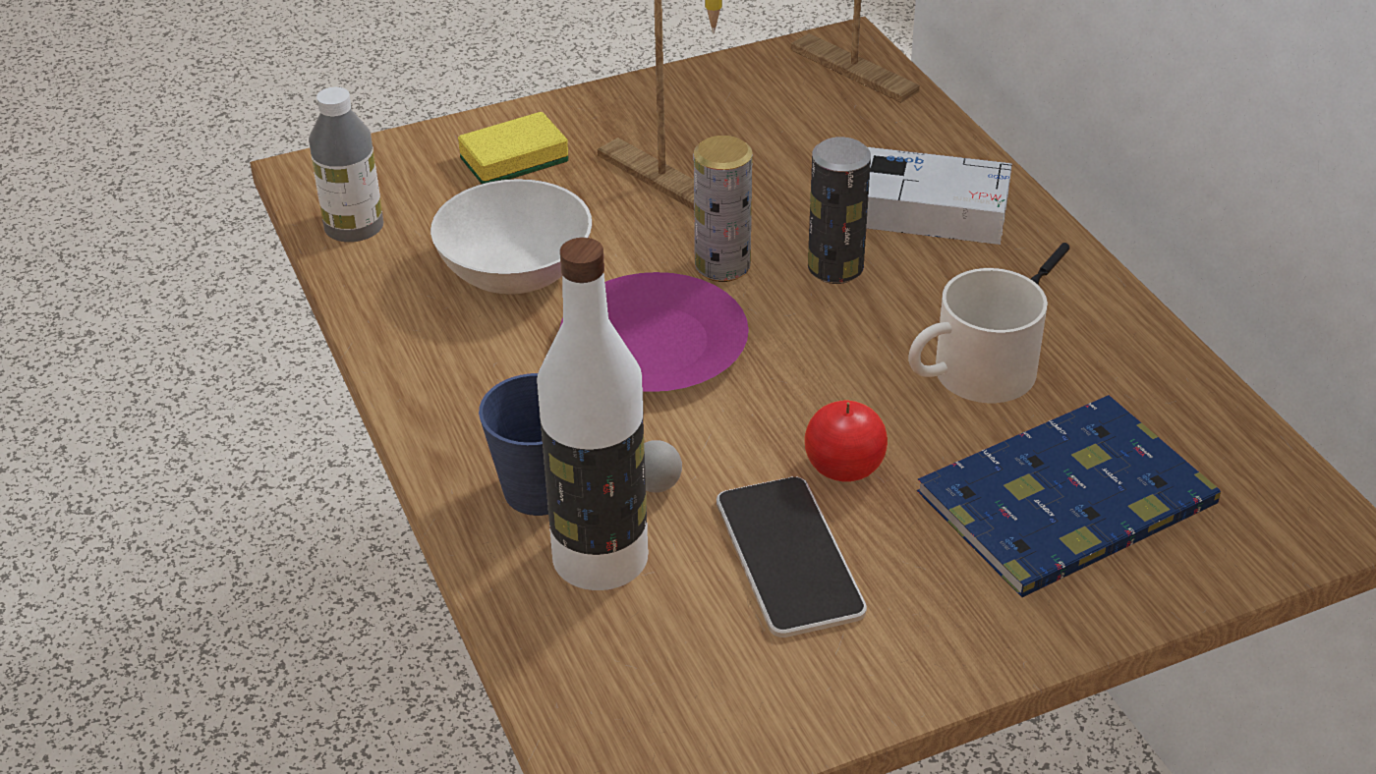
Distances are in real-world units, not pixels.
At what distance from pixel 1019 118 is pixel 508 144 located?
1.838 feet

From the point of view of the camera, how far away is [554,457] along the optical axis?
1.331 metres

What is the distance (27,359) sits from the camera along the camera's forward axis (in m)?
2.632

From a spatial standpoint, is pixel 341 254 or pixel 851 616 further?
pixel 341 254

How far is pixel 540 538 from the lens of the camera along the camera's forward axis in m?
1.452

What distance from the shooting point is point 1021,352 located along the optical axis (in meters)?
1.540

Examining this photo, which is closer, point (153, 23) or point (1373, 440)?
point (1373, 440)

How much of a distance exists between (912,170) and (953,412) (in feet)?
1.034

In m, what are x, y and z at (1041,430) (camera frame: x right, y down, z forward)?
(0.297, 0.037, 1.522)

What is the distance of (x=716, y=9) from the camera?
1.757 m

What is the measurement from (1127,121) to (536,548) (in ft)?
2.473

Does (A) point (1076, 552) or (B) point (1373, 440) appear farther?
(B) point (1373, 440)

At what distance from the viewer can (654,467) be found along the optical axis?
1.462 metres

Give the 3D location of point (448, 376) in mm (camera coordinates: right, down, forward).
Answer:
(-212, -9, 1605)

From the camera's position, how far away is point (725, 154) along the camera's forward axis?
1.627 m

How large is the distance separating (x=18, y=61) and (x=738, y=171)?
2.107m

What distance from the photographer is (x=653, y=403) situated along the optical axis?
1.575 meters
